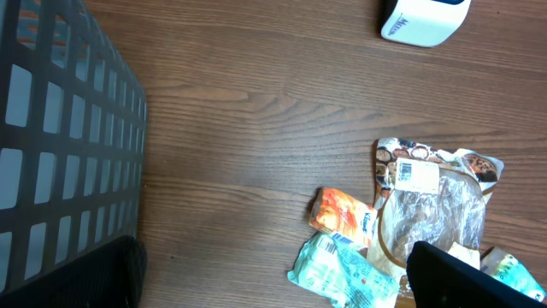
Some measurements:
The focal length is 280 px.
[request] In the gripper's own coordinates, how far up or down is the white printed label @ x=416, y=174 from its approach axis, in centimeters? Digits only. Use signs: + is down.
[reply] 10
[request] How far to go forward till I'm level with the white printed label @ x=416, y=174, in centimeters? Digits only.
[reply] 23
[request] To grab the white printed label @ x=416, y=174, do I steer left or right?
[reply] right
